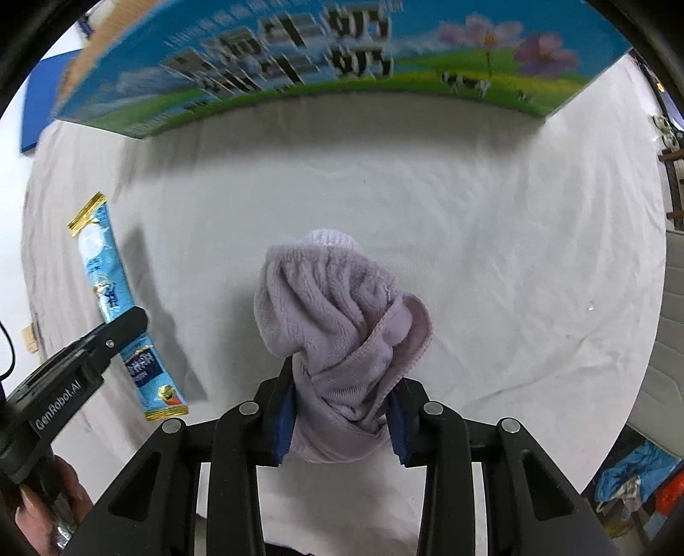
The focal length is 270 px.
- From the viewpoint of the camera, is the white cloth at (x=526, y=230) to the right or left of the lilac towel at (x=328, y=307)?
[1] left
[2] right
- 2
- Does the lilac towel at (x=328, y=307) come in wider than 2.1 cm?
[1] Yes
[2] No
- 1
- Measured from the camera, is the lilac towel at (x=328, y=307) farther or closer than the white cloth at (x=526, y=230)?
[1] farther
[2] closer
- 2
